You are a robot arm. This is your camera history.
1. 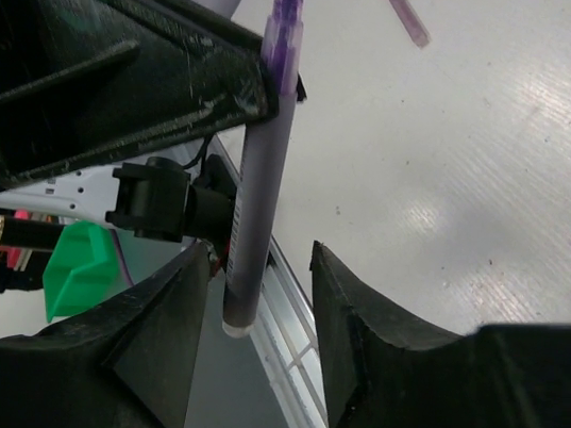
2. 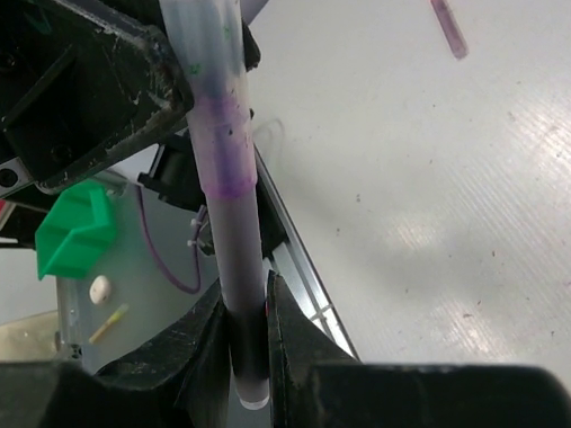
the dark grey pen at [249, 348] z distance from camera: 0.121 meters
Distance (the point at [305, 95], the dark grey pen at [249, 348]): 0.499 meters
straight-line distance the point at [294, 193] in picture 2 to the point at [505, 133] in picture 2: 0.242 meters
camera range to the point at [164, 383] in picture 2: 0.057 meters
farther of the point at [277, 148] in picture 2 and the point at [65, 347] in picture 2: The point at [65, 347] in picture 2
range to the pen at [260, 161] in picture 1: 0.103 meters
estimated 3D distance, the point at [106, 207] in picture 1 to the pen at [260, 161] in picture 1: 0.364 meters
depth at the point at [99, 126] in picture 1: 0.113 meters
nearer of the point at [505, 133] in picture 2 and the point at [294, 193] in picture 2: The point at [505, 133] in picture 2
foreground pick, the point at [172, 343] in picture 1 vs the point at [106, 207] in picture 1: The point at [172, 343] in picture 1
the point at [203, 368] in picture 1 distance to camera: 0.534 meters
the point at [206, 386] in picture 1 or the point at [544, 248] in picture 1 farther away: The point at [206, 386] in picture 1
